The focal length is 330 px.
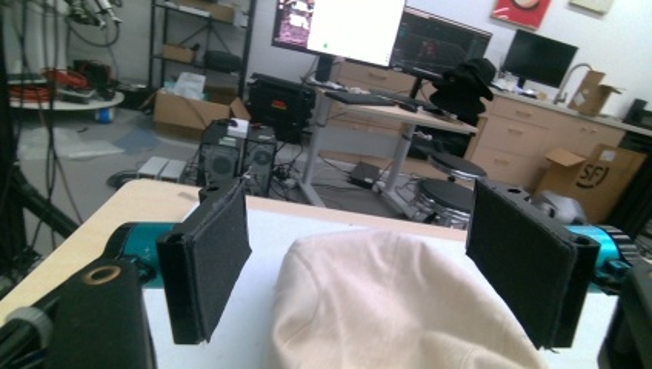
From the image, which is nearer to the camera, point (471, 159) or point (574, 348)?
point (574, 348)

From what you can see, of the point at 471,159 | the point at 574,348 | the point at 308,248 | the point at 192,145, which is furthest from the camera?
the point at 471,159

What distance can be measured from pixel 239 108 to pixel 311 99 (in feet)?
1.88

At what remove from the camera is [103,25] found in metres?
2.23

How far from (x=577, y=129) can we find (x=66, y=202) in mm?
3627

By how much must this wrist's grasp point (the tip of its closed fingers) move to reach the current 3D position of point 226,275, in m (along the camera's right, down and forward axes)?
(-0.035, 0.016, -0.028)

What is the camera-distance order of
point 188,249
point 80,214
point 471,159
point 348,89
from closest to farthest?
point 188,249 < point 80,214 < point 348,89 < point 471,159

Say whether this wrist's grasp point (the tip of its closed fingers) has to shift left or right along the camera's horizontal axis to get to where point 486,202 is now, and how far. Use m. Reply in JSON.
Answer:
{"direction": "right", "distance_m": 0.037}

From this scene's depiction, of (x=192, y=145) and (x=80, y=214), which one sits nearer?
(x=80, y=214)

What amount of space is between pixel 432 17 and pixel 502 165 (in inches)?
65.75

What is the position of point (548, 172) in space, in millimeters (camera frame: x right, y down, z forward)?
(1924, -100, 2873)

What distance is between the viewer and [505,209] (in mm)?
87

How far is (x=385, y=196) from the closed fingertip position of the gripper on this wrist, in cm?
222.7

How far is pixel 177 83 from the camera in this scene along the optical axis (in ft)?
7.72

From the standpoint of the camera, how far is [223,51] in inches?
114.73

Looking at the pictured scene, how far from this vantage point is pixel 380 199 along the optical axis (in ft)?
7.59

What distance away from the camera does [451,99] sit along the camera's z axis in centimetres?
166.7

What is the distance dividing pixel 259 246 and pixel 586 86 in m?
3.53

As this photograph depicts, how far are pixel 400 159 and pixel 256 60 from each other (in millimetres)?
1602

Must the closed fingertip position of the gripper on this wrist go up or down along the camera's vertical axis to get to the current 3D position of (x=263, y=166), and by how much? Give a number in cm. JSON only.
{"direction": "up", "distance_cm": 9.9}

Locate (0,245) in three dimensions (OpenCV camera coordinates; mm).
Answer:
(-879, 164, 898)

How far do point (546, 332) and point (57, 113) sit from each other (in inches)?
115.58

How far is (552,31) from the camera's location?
9.891 ft

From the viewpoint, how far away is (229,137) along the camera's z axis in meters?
1.53

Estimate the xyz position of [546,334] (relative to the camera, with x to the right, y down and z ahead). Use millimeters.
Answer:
(49, 33, 73)

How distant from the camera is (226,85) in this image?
2.84m

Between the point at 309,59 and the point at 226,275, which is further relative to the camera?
the point at 309,59
